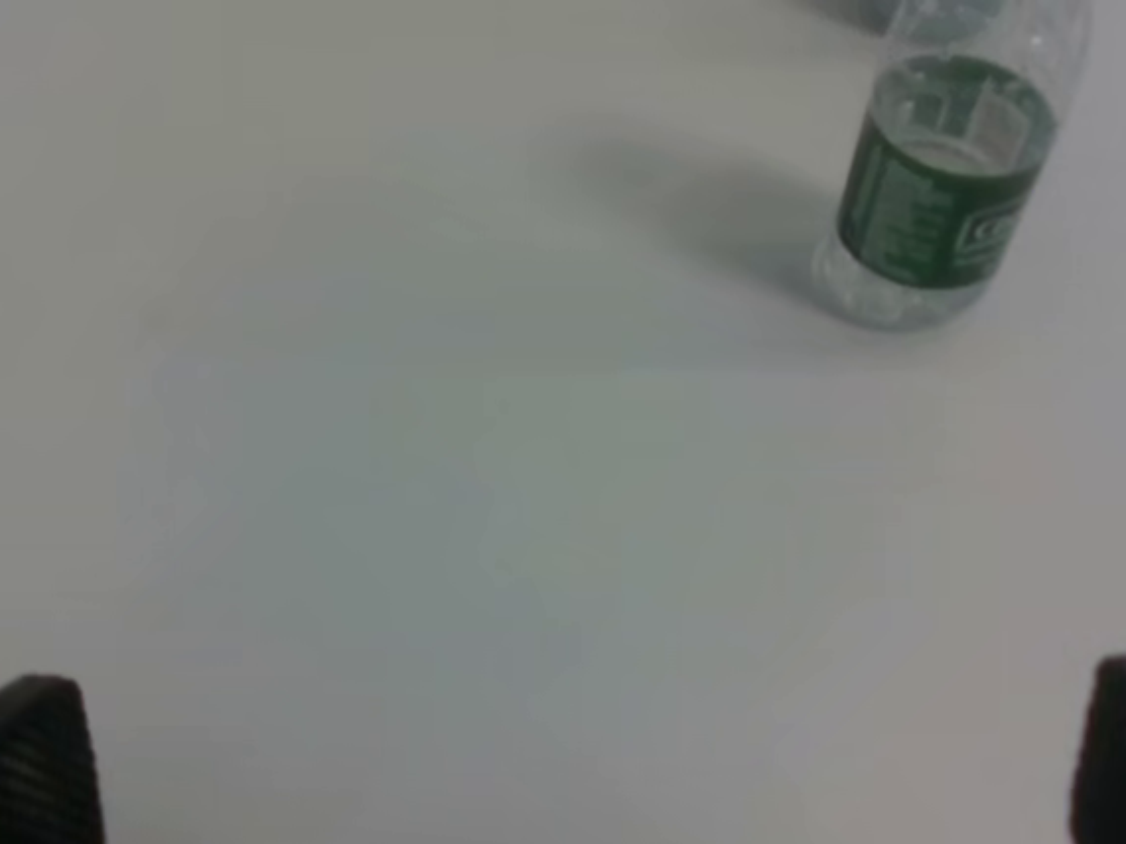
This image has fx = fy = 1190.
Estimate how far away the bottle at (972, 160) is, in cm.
37.1
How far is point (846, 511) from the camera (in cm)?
39.9
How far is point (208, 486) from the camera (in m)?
0.404
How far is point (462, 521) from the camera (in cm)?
39.5
